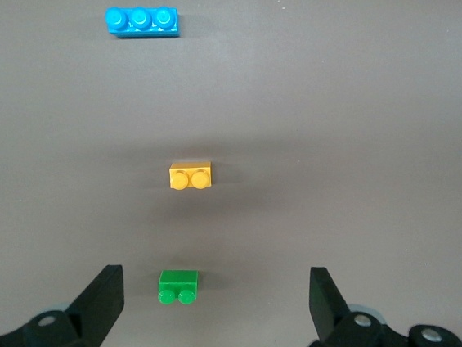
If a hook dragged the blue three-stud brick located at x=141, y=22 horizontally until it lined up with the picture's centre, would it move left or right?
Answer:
Right.
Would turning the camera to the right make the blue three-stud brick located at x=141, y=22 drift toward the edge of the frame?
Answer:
Yes.
